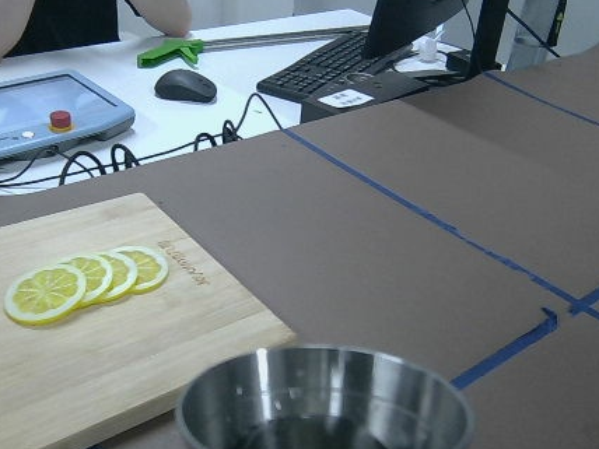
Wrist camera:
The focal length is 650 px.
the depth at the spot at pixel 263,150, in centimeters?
The camera is 75 centimeters from the spot at pixel 263,150.
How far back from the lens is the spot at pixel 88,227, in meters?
I'd estimate 0.55 meters.
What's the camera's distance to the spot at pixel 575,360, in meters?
Depth: 0.49 meters.
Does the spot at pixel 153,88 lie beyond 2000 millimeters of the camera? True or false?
False.
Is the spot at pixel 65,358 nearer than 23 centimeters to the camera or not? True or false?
False.
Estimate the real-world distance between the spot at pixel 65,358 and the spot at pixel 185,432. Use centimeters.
Approximately 33 centimeters.
